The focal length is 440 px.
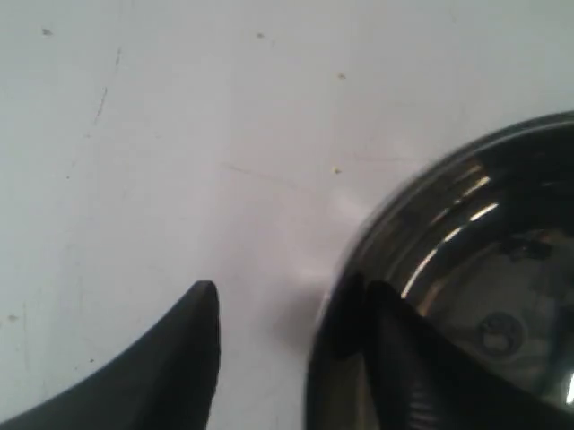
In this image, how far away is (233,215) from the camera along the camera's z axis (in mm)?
162

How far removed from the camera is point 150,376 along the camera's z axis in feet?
0.24

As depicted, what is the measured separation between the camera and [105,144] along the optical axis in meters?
0.15

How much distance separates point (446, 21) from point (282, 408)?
0.17 metres

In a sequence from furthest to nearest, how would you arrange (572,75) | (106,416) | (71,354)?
(572,75) > (71,354) > (106,416)

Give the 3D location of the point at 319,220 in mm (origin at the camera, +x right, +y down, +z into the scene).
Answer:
(13, 10, 170)

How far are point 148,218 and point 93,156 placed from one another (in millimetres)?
27

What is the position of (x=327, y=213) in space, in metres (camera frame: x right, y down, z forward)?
(0.016, 0.007, 0.171)

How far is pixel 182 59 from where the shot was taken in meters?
0.16

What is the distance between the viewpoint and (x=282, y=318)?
0.547 feet

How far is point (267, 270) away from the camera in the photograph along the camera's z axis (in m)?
0.17

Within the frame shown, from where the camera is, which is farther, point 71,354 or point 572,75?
point 572,75

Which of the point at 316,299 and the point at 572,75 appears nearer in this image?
the point at 316,299

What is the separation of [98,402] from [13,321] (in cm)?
10.0

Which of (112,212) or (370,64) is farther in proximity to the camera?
(370,64)

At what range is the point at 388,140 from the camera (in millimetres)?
177

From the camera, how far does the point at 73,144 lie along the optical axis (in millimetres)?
148

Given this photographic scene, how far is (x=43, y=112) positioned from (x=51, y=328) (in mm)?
71

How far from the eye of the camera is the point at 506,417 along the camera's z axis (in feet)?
0.20

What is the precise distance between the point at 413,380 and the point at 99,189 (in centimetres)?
11.7

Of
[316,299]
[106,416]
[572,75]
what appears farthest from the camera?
[572,75]

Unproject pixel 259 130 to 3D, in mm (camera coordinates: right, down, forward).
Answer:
(-10, -24, 164)

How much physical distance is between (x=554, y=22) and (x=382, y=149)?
0.10 metres
